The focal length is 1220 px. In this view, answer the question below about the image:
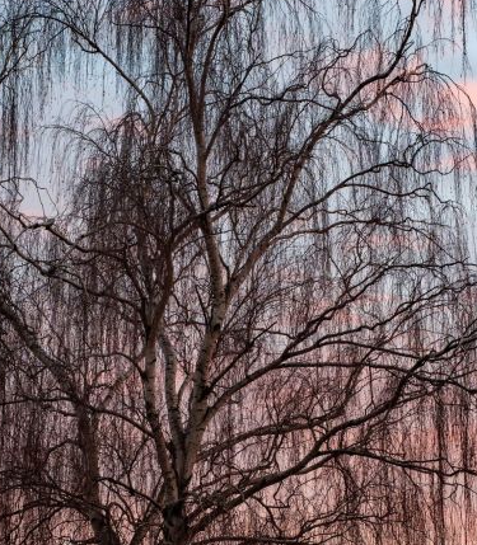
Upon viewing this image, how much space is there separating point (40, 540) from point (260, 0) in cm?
659

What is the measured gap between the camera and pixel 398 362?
12688 millimetres

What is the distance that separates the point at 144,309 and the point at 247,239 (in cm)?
148

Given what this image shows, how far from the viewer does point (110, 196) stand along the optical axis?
13.0 metres

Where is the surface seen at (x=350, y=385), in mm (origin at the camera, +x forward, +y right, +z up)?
(12762, 1175, -1189)

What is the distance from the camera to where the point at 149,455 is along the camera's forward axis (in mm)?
14318

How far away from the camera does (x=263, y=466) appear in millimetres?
13042

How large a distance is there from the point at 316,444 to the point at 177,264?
2.91m

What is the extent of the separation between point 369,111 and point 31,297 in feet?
14.2

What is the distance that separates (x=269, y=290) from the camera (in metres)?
13.8

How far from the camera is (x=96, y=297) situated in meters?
12.8

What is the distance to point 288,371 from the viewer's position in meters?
13.6

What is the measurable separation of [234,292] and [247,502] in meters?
2.37

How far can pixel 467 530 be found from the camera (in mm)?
11736

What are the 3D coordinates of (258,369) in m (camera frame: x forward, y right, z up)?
(13.56, 0.23, -1.08)

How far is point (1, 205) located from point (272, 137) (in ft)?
10.3

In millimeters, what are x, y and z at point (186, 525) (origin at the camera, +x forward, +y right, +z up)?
(13146, -567, -2757)

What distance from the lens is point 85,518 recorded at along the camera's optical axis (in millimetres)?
13630
